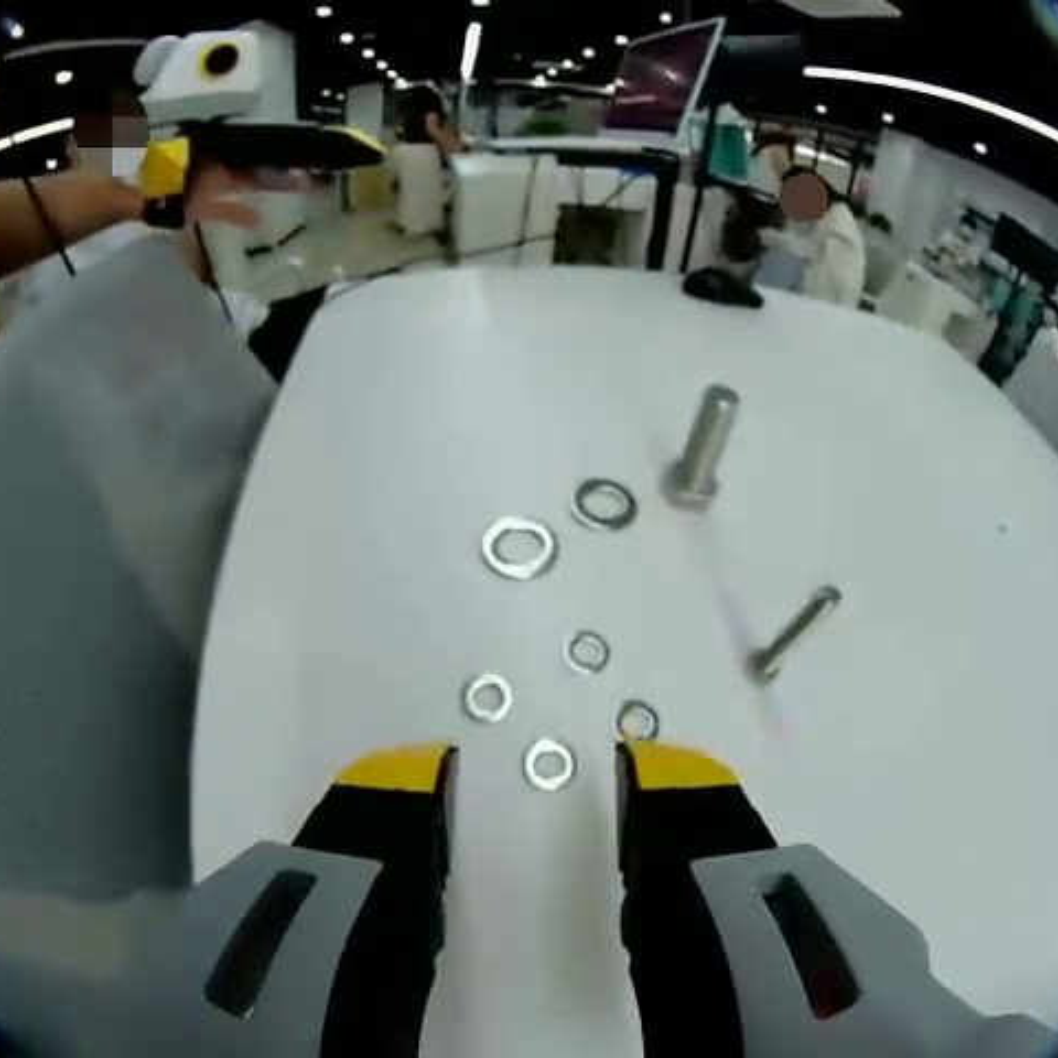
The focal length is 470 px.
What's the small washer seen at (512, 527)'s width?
3.4 centimetres.

